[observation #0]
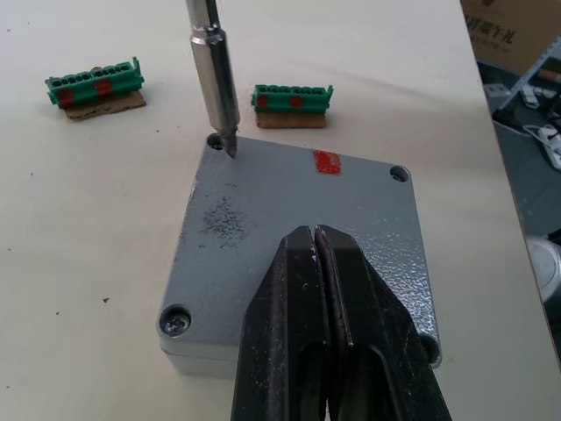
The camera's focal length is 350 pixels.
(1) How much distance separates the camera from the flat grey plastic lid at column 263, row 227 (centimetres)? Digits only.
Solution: 10.4
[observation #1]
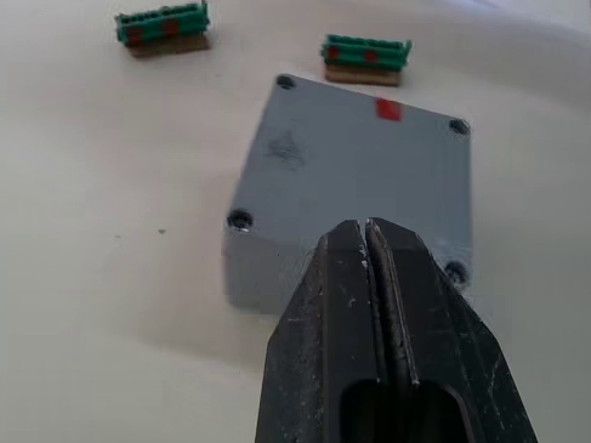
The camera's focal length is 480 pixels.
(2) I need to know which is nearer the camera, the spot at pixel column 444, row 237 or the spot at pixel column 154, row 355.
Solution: spot at pixel column 444, row 237
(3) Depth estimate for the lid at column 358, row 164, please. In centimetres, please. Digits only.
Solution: 15.9
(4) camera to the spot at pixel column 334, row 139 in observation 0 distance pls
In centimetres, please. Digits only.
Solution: 21.3
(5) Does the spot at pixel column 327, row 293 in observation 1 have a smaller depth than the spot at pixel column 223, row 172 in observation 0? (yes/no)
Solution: yes
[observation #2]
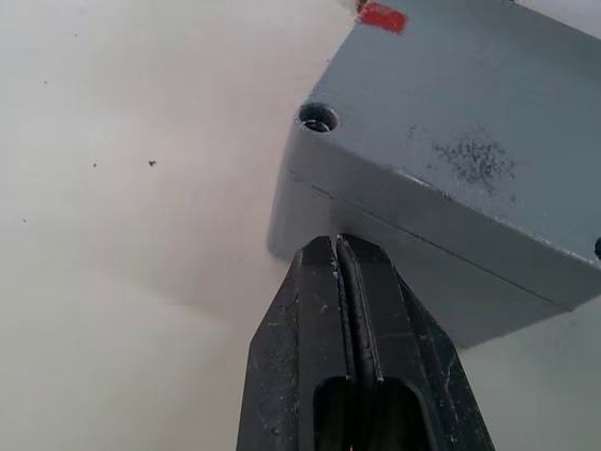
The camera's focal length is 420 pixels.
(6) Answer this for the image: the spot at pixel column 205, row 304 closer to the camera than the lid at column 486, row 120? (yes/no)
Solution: no
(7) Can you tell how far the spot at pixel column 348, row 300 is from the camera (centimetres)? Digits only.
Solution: 7.6
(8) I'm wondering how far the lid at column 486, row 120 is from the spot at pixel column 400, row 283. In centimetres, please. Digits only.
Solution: 3.9
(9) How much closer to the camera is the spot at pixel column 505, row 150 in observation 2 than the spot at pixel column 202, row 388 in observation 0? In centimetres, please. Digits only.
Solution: 4.2
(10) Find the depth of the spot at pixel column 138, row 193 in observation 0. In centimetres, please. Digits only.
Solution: 16.7
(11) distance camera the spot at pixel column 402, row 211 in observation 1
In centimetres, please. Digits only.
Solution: 15.1
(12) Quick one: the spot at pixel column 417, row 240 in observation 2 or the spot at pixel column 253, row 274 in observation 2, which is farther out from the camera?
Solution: spot at pixel column 253, row 274 in observation 2
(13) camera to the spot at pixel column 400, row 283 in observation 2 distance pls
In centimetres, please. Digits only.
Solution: 8.0
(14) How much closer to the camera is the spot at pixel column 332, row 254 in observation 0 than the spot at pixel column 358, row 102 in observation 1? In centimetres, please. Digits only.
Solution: 9.4
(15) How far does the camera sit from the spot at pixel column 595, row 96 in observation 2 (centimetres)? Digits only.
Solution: 9.9
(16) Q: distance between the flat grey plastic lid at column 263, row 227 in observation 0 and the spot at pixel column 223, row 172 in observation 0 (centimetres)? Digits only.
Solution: 2.5
